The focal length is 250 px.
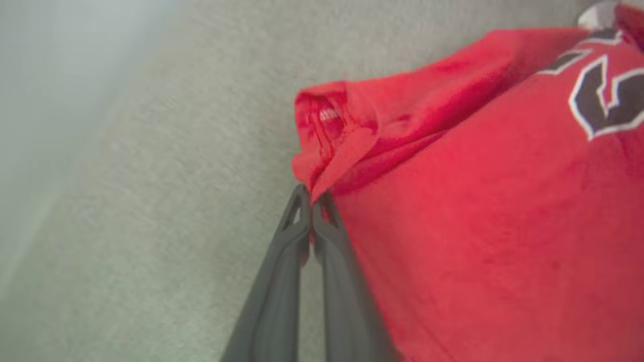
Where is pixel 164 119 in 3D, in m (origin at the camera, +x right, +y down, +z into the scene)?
(-0.105, -0.036, 0.163)

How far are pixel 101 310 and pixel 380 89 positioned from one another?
224 mm

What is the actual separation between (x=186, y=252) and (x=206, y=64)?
4.92 inches

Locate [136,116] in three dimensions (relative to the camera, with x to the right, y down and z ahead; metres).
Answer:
(-0.127, -0.039, 0.165)

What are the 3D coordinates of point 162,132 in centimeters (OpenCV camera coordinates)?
(-10.5, -2.7, 16.1)

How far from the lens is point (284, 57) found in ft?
0.537

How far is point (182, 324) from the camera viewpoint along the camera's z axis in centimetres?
14.4

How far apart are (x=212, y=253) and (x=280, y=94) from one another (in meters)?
0.108

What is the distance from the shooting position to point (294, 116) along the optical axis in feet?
0.514

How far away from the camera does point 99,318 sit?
0.147 meters

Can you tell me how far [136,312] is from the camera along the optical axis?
0.480ft

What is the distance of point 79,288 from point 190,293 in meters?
0.079

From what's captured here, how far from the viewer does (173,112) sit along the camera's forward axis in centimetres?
16.3

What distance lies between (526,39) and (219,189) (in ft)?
0.726

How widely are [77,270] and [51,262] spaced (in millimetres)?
24

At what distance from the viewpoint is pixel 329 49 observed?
0.536ft

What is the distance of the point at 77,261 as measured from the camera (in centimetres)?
15.3

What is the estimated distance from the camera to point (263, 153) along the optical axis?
0.509 ft
